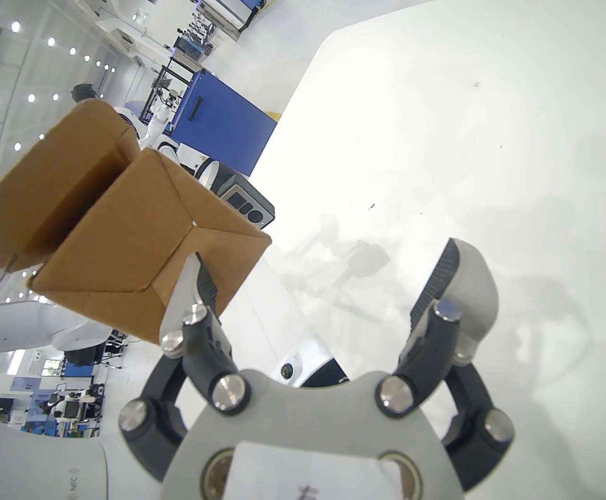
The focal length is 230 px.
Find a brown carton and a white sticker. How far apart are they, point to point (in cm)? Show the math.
Brown carton: at (116, 268), depth ≈ 10.4 cm
White sticker: at (268, 473), depth ≈ 4.3 cm
Difference across the image ≈ 9.1 cm
Depth difference = 10.4 − 4.3 = 6.1 cm
Distance = √(difference across the image² + depth difference²) = √(9.1² + 6.1²) = 11.0 cm
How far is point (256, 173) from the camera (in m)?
0.678
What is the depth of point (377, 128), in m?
0.387
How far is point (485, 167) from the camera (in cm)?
25.3
